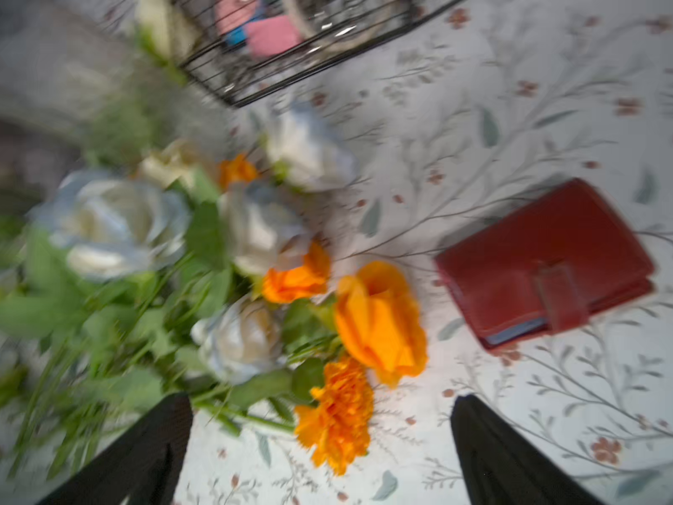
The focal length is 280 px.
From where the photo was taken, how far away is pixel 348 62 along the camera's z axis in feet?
0.851

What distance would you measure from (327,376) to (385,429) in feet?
0.248

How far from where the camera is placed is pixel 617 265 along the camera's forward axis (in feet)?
0.598

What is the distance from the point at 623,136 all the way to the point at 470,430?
0.782ft

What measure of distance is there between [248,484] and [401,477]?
0.142 meters

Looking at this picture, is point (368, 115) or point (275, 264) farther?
point (368, 115)

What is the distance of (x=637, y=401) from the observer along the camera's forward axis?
0.196 meters

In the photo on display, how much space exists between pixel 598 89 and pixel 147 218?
0.334m

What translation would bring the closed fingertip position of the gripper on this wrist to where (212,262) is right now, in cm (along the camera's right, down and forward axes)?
(-7.2, -4.3, 7.2)

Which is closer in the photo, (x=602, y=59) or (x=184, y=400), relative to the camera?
(x=184, y=400)

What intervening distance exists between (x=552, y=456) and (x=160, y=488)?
9.68 inches

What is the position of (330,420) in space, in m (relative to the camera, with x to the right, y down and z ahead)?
(-0.005, 0.110, 0.202)

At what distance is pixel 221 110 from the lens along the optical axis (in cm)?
28.0

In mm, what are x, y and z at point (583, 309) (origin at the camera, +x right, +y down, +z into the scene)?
(153, 33, 184)

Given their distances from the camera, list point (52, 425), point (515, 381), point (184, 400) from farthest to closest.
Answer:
point (52, 425) → point (515, 381) → point (184, 400)

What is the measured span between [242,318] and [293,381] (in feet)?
0.199

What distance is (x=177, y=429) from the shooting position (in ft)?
0.290

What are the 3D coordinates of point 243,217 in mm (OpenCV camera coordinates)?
(-61, -21, 181)

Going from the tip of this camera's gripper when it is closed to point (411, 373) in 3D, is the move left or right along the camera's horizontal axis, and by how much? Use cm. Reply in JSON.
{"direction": "right", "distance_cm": 5.2}

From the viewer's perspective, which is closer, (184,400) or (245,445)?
(184,400)

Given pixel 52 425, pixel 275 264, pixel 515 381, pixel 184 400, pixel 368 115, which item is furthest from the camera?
pixel 52 425

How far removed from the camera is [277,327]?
0.783 ft

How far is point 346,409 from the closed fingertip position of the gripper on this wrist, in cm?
12.5

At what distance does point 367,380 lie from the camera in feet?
0.795

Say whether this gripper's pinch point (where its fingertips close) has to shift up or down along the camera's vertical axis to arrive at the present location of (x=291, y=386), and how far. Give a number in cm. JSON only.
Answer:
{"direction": "down", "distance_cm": 4.7}

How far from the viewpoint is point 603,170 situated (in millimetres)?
207

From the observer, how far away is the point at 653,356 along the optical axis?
0.640ft
